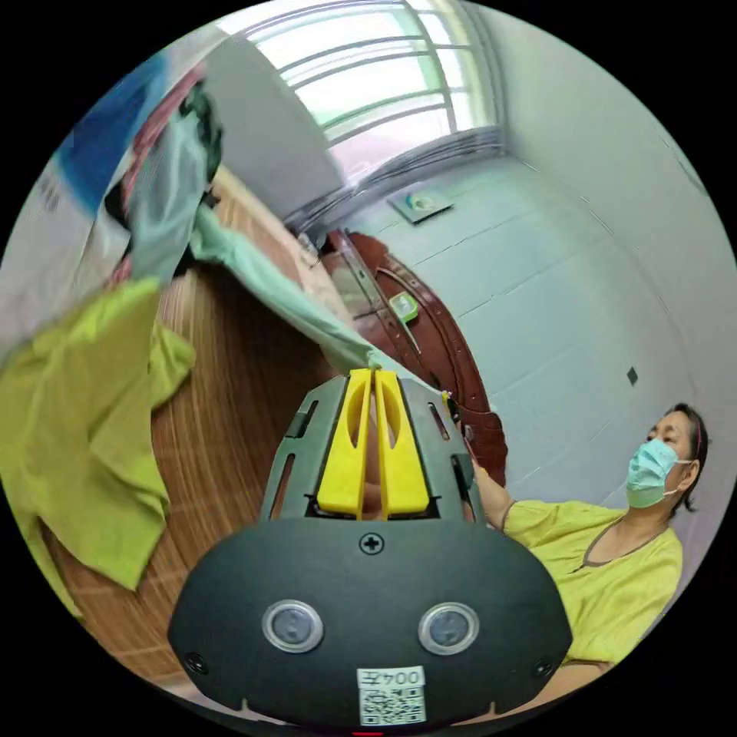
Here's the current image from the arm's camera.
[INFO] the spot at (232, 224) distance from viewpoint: 0.696 metres
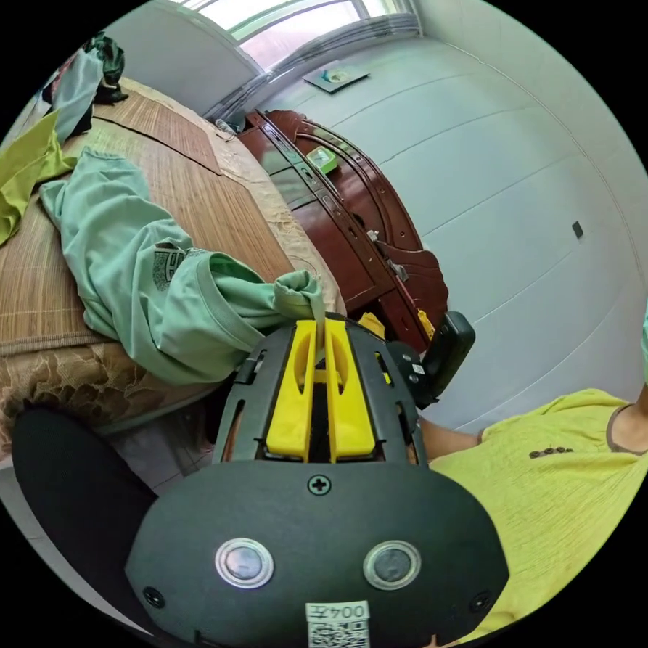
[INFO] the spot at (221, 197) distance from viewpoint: 0.727 metres
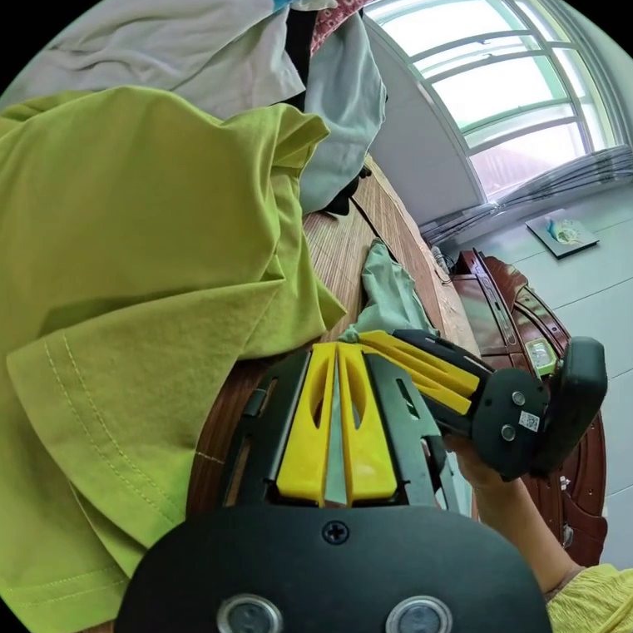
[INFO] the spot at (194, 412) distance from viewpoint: 0.116 metres
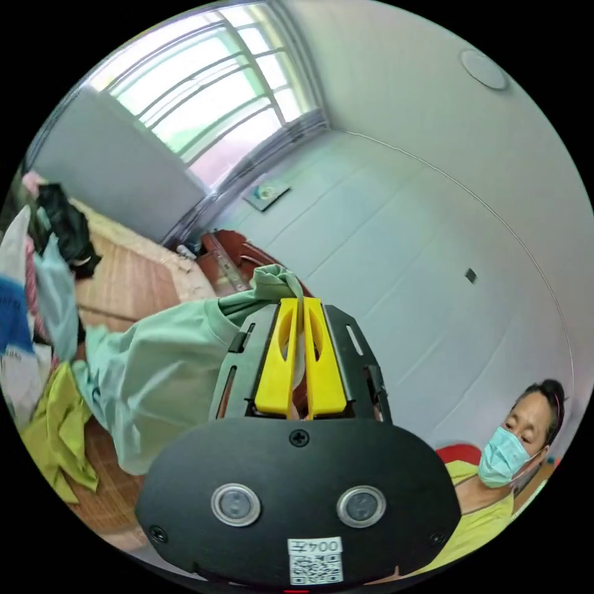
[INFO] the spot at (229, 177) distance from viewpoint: 2.335 metres
